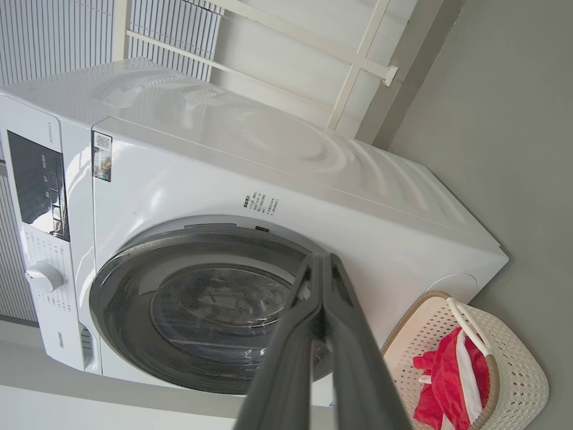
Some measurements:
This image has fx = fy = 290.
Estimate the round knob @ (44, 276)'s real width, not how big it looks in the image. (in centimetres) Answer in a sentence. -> In reality, the round knob @ (44, 276) is 5.1 centimetres wide.
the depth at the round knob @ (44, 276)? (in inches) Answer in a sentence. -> Looking through the camera, the round knob @ (44, 276) is about 18.7 inches away.
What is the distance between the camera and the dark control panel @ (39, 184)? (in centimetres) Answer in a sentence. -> Looking through the camera, the dark control panel @ (39, 184) is about 40.7 centimetres away.
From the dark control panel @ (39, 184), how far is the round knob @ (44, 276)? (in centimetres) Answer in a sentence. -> Measured in 3D, the distance from the dark control panel @ (39, 184) to the round knob @ (44, 276) is 17.3 centimetres.
